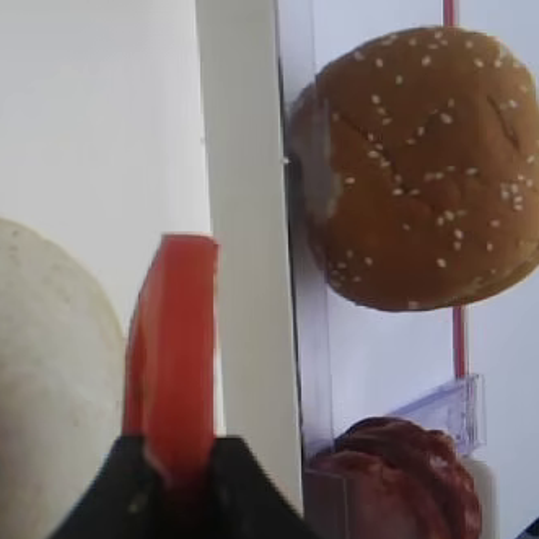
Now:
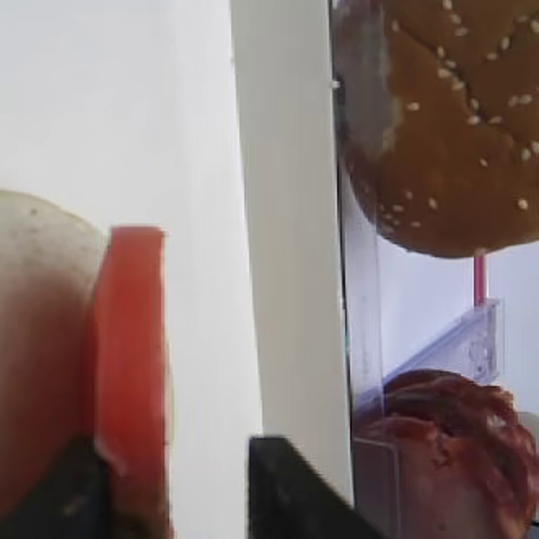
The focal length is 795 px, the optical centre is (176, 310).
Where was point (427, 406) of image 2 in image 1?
[376, 444]
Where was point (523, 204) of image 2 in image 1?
[441, 263]
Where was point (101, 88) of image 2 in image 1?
[86, 151]
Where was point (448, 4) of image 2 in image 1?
[376, 99]
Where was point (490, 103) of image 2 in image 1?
[410, 178]
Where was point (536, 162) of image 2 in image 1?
[449, 227]
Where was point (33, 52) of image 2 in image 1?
[30, 120]
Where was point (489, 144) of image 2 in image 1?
[410, 212]
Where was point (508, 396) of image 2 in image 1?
[450, 441]
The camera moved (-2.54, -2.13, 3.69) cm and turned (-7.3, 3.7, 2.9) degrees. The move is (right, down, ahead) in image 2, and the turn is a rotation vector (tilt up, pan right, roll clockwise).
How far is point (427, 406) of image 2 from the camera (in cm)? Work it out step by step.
In image 1: (376, 444)
Lens distortion: small
Corrected for the turn = (376, 444) rotated by (7.3, -3.7, -2.9) degrees = (324, 332)
Shift in x = 324 - 427 = -103 px
Pixels from centre = 324 - 176 = 148 px
Depth = (focal length * move right - pixels from centre * move ahead) / shift = (795 * (-2.54) - 148 * 3.69) / (-103) = (-2019.3 - 546.12) / (-103) = -2565.42 / (-103) = 24.9 cm
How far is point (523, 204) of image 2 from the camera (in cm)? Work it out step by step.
In image 1: (441, 263)
Lens distortion: small
Corrected for the turn = (441, 263) rotated by (7.3, -3.7, -2.9) degrees = (384, 150)
Shift in x = 384 - 523 = -139 px
Pixels from centre = 384 - 176 = 208 px
Depth = (focal length * move right - pixels from centre * move ahead) / shift = (795 * (-2.54) - 208 * 3.69) / (-139) = (-2019.3 - 767.52) / (-139) = -2786.82 / (-139) = 20.0 cm
